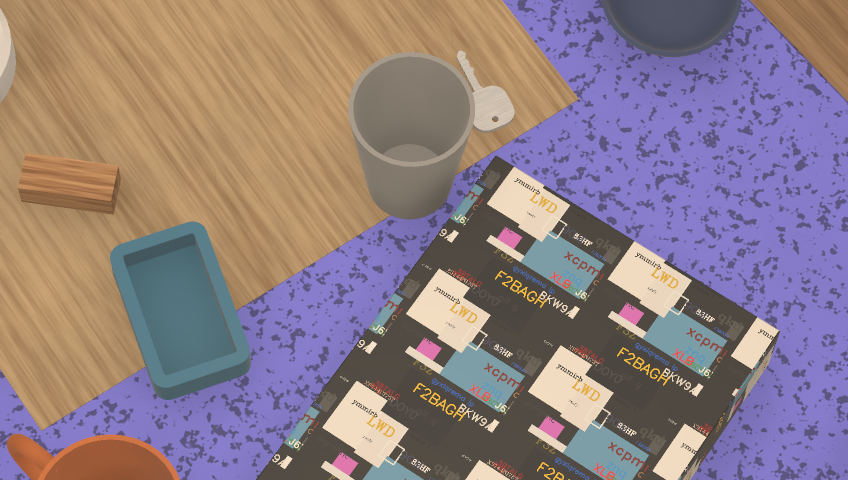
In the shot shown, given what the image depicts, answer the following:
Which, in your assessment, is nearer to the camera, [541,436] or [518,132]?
[541,436]

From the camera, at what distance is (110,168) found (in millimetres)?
1751

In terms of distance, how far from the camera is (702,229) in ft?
5.790

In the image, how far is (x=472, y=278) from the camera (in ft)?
5.543

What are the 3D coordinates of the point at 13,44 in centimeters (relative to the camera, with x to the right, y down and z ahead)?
(-25.3, -12.1, 180.5)

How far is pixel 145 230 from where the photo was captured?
175.7 cm

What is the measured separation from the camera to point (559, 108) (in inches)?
70.63

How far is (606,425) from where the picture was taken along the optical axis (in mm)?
1655

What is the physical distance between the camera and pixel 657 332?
1.678 metres

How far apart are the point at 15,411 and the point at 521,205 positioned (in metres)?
0.319

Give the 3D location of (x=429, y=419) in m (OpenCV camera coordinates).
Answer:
(0.003, 0.101, 1.655)

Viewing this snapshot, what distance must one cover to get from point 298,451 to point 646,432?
19.7 cm

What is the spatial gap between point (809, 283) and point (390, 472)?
292 millimetres

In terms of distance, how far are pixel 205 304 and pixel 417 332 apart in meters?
0.140

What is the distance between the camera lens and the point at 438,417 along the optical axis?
1.656 metres

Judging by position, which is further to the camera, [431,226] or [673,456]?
[431,226]
